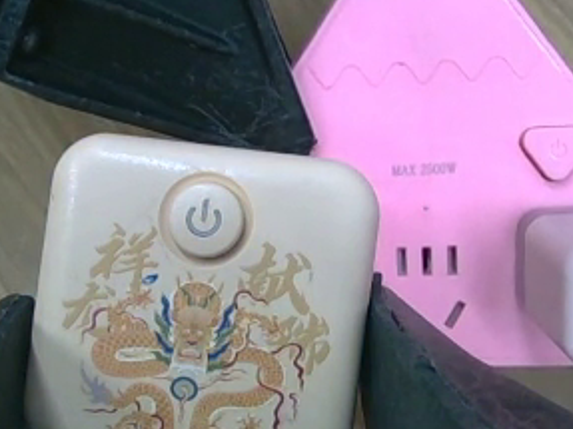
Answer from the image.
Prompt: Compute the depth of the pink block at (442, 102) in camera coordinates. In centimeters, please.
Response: I'd say 19.8 centimeters.

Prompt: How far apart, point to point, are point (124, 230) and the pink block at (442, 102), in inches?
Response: Best guess: 3.9 inches.

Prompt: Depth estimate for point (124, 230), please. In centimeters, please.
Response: Around 12.9 centimeters.

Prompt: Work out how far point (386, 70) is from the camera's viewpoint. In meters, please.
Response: Its depth is about 0.199 meters.

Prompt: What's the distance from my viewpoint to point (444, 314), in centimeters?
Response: Around 20.5 centimeters.

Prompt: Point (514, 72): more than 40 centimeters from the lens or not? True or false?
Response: False.

